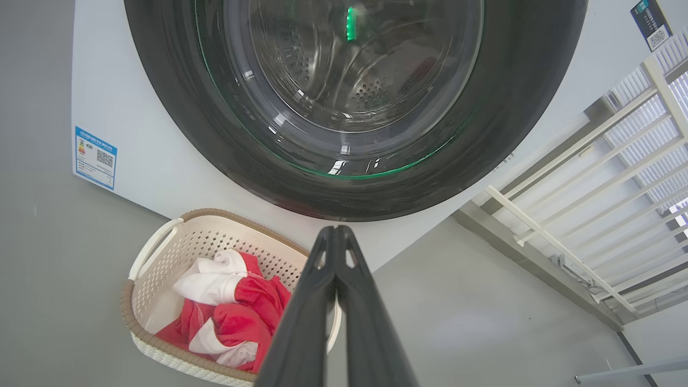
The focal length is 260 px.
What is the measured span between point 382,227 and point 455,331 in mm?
798

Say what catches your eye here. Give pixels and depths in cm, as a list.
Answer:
- white metal railing (590, 177): 146.6 cm

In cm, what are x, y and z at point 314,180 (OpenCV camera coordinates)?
(-4.9, -4.2, 42.4)

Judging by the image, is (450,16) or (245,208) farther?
(245,208)

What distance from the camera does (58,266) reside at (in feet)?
1.232

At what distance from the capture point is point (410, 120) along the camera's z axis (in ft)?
1.271

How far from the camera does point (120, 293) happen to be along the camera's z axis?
16.01 inches

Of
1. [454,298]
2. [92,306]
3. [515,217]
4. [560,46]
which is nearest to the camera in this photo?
[560,46]

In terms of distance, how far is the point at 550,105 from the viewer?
328 mm

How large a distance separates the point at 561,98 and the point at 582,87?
0.93 inches

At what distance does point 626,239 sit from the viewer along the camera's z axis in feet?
5.426

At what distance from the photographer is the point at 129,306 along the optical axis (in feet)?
0.989

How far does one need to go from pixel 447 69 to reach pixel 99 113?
52.4 cm

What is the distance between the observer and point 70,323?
13.79 inches

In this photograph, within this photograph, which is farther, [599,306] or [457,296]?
[599,306]

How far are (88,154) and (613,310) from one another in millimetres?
3206

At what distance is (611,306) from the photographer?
1973mm

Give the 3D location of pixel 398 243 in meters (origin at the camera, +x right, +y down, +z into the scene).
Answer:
(0.104, 0.073, 0.501)
